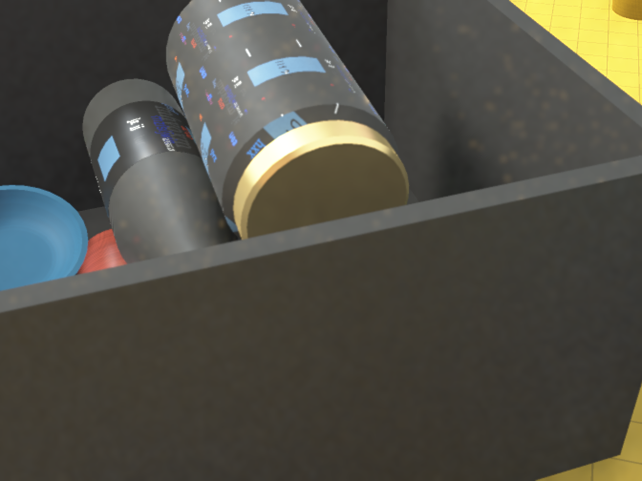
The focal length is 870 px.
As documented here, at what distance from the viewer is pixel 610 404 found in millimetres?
393

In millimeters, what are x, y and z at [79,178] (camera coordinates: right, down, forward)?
(-158, -40, 571)

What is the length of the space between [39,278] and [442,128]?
0.246 m

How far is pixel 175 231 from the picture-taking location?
0.376 metres

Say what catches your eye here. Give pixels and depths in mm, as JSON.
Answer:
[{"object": "bowl", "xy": [5, 240], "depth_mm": 470}, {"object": "jar", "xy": [279, 117], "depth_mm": 340}]

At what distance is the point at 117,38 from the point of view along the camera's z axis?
1.716ft

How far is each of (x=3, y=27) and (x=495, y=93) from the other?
28.0 cm

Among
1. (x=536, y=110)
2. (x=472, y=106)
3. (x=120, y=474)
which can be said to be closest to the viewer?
(x=120, y=474)

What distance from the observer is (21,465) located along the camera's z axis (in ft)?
0.982

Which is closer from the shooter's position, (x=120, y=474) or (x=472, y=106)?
(x=120, y=474)

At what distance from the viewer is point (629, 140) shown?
0.345 m

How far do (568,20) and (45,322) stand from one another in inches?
26.57

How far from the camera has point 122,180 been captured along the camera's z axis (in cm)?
41.2

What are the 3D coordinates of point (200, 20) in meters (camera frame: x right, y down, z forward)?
(-0.057, -0.104, 0.410)

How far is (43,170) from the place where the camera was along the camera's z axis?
55.9 centimetres

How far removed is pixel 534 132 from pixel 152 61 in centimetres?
24.7

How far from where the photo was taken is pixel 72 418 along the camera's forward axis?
294 mm
